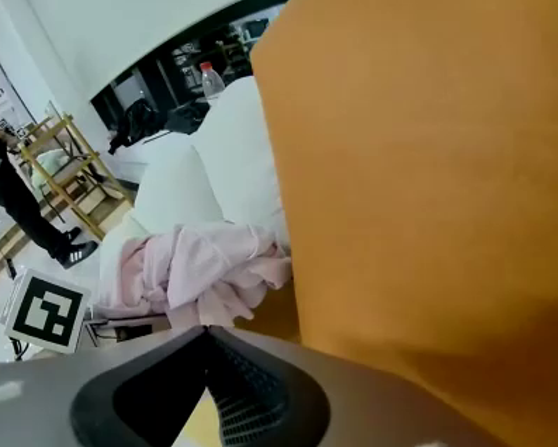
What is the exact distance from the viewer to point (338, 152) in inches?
6.84

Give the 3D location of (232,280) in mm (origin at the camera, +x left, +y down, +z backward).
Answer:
(51, 66, -235)

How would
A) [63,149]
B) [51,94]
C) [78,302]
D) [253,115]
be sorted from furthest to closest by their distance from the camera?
[63,149] → [51,94] → [253,115] → [78,302]

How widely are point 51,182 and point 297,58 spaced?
1.068 meters

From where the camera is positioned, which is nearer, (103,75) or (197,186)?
(197,186)

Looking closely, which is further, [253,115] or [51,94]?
[51,94]

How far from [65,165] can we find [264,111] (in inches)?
64.27

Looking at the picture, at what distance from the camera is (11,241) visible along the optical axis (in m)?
1.153

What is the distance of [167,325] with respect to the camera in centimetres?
20.6

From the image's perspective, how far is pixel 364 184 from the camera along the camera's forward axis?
16.1 cm

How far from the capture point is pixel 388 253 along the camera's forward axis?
0.156 metres

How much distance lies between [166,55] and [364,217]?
131.9 centimetres

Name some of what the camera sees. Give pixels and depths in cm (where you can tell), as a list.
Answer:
- cloth [190,269]: 20.3 cm
- orange cushion [465,158]

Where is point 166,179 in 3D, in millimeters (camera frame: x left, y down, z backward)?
(247, -104, -427)

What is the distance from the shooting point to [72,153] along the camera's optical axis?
3.982 ft

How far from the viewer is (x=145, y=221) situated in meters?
0.448

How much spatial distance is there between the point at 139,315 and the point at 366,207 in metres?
0.246

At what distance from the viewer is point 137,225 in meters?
0.447
